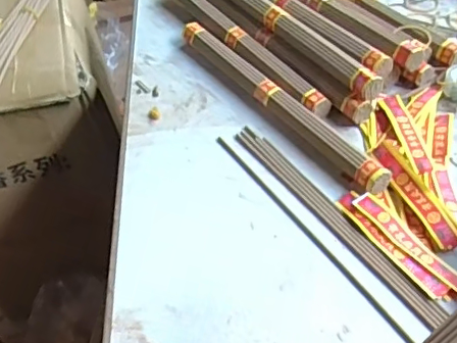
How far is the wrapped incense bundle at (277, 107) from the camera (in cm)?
59.2
